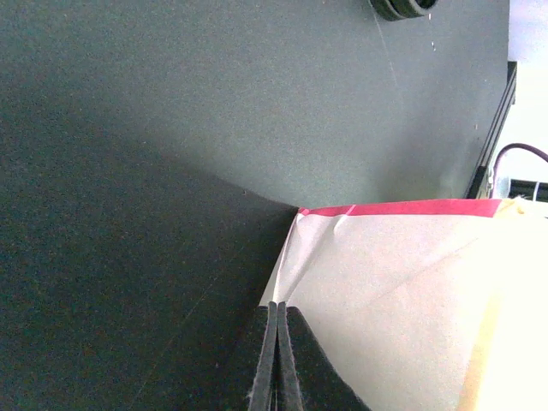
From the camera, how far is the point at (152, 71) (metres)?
0.098 metres.
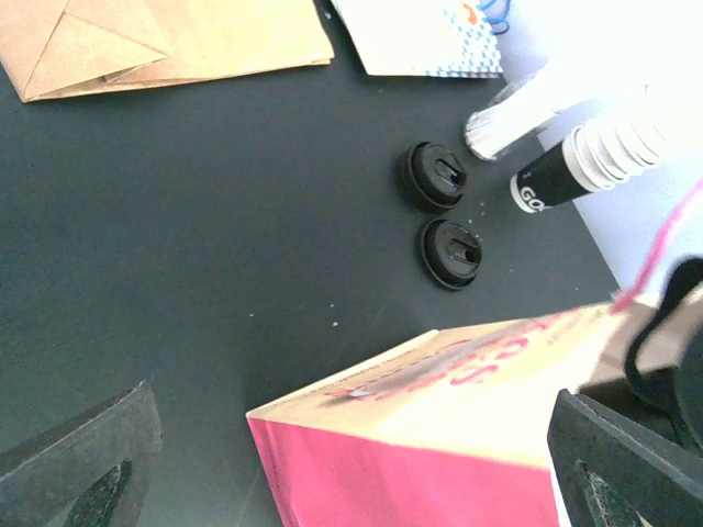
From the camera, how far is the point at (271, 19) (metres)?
0.453 metres.
